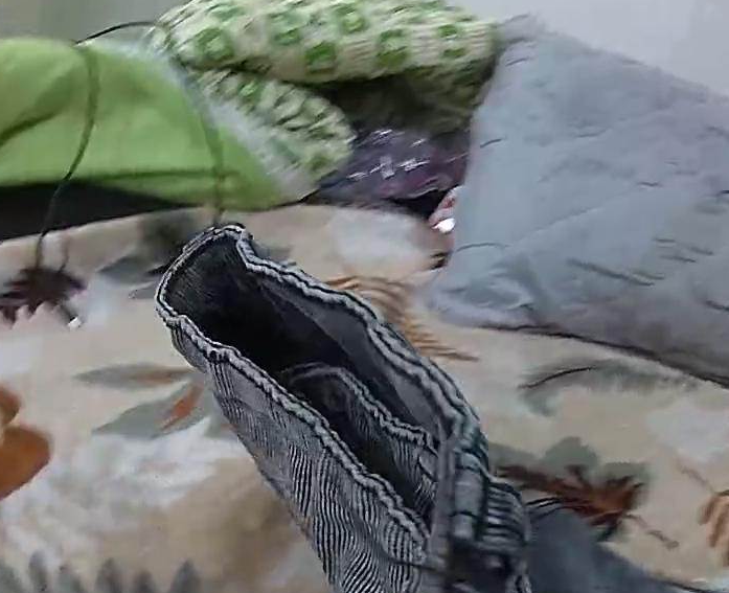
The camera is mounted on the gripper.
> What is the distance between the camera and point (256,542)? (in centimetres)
It's about 30.8 cm away.
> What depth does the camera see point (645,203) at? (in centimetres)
60.9 cm or so.
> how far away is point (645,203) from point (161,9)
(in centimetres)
Around 83.9 cm, point to point.
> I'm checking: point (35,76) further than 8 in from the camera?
yes
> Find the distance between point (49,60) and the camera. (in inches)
About 20.0 in from the camera.
